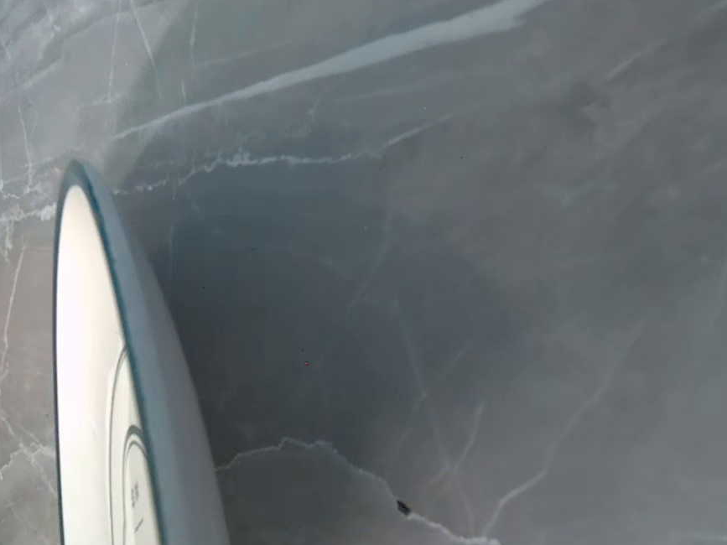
<question>How much more distant than point (x=435, y=247) is point (x=204, y=32)?
1: 2.6 centimetres 2: 1.3 centimetres</question>
<answer>1</answer>
<question>Guess how far point (x=450, y=319) is from the lens.
1: 25.7 centimetres 2: 13.0 centimetres</question>
<answer>2</answer>
<question>Point (x=392, y=160) and point (x=216, y=117): which of them is farther from the lens?
1: point (x=216, y=117) 2: point (x=392, y=160)</question>
<answer>1</answer>
<question>Find the real distance, not the image one, between point (x=320, y=364) and point (x=450, y=319).
1: 3.4 centimetres 2: 6.1 centimetres 3: 11.0 centimetres</question>
<answer>1</answer>
<question>Which would the camera see as farther away: point (x=320, y=364) or point (x=585, y=63)?
1: point (x=320, y=364) 2: point (x=585, y=63)</question>
<answer>1</answer>
